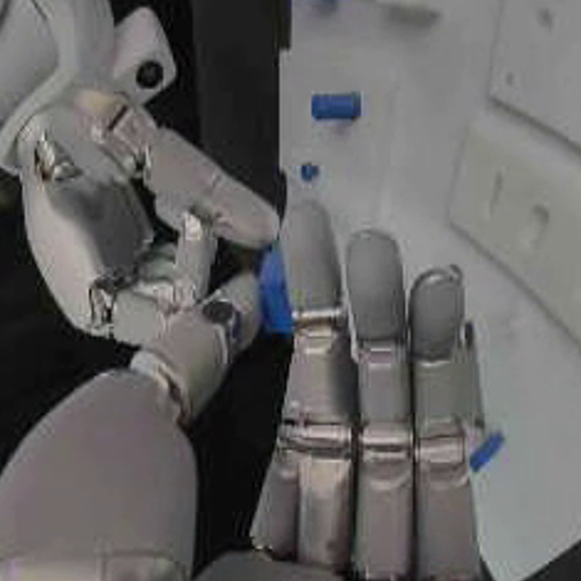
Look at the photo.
the surface at [441, 231] depth value	8.7 inches
the surface at [498, 485] depth value	8.2 inches
the surface at [463, 152] depth value	7.5 inches
the surface at [310, 166] depth value	12.4 inches
